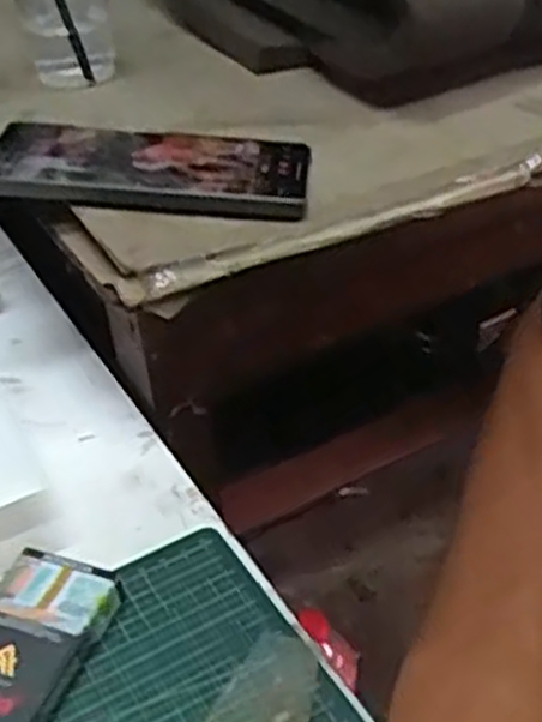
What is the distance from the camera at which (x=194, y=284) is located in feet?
1.458

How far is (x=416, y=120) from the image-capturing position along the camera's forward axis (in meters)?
0.579

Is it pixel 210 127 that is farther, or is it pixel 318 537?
pixel 318 537

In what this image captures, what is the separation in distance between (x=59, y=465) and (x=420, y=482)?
956 millimetres

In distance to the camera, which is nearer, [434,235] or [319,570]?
[434,235]

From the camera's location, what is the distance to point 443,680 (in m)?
0.295

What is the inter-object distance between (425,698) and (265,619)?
0.372 feet

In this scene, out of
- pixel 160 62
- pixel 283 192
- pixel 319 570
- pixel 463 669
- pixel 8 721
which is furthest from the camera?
pixel 319 570

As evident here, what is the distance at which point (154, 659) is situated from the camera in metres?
0.385

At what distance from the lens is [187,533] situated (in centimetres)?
43.8

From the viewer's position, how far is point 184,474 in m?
0.470

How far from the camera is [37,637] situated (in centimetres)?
37.5

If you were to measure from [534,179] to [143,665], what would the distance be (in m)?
0.332

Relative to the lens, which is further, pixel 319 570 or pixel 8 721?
pixel 319 570

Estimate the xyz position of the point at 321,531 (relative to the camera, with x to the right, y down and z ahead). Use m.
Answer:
(0.069, 0.230, 1.275)

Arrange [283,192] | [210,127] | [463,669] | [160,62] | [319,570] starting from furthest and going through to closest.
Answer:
[319,570] > [160,62] > [210,127] > [283,192] > [463,669]

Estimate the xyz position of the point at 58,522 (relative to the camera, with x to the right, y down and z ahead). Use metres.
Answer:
(-0.101, 0.077, 0.453)

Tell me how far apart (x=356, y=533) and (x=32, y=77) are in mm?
806

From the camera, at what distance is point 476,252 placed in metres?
0.555

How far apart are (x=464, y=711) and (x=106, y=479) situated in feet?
0.802

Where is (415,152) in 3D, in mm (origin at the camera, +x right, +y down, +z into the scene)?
(81, -116, 544)

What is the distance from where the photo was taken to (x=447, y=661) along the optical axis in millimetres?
299

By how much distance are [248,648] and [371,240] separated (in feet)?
0.715
